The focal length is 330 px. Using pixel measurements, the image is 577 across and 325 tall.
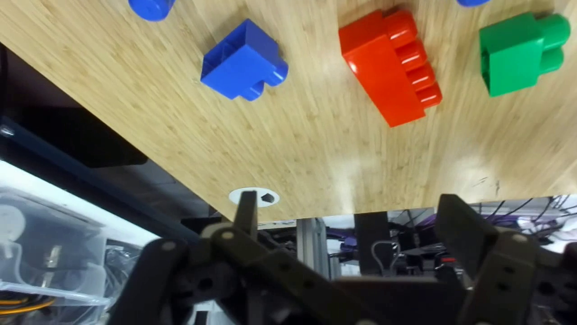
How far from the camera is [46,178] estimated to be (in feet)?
1.747

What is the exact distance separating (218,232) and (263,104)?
0.276 m

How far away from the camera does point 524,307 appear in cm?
7.6

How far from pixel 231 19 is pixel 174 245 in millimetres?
226

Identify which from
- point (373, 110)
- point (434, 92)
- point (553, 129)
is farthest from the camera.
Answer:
point (553, 129)

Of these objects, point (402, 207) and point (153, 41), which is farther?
point (402, 207)

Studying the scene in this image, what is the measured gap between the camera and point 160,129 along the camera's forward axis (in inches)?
16.67

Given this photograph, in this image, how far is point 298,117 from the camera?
1.300 feet

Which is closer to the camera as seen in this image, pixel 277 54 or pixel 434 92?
pixel 277 54

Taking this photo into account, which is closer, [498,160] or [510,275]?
[510,275]

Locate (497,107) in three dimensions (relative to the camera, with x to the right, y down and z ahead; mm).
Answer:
(239, -64, 377)

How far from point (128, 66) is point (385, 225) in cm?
58.3

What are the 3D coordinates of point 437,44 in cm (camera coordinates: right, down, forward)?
(13.4, -10.8, 29.8)

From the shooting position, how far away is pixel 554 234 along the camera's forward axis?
851 mm

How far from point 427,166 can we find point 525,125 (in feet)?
0.443

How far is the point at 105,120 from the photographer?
408 mm

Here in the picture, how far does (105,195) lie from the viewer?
650 millimetres

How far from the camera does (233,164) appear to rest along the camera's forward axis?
50.3 cm

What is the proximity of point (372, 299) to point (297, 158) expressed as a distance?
1.311ft

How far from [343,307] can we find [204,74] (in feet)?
0.865

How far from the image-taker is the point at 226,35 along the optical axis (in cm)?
29.2

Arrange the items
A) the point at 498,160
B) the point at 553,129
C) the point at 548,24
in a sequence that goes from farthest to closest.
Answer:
the point at 498,160
the point at 553,129
the point at 548,24

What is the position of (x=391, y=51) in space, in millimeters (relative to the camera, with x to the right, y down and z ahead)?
(84, -91, 268)
